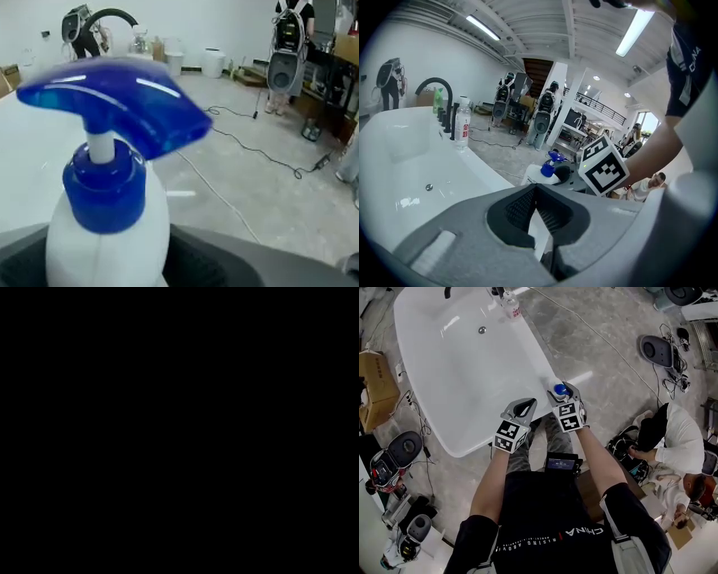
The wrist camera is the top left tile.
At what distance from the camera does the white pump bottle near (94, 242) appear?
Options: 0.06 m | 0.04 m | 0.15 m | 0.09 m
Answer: 0.06 m
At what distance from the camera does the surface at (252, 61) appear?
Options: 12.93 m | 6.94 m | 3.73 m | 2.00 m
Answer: 3.73 m
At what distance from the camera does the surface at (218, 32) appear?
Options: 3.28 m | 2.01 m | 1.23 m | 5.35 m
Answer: 3.28 m
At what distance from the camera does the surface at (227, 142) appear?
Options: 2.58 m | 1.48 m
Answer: 1.48 m
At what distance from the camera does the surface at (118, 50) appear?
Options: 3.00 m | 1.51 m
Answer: 3.00 m
